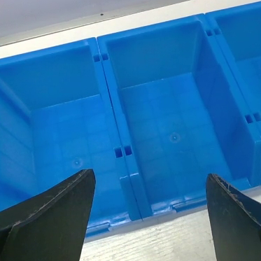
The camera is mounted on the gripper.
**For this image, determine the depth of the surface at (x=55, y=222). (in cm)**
~9.8 centimeters

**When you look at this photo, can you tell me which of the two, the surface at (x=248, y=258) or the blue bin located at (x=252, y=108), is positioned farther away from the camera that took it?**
The blue bin located at (x=252, y=108)

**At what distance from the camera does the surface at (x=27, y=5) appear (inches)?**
~21.4 inches

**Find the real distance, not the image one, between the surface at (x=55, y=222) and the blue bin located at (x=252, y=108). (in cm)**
~27.3 centimeters

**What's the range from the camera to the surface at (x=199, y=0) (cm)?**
~55.3 centimeters

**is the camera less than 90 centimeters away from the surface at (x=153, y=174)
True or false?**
True

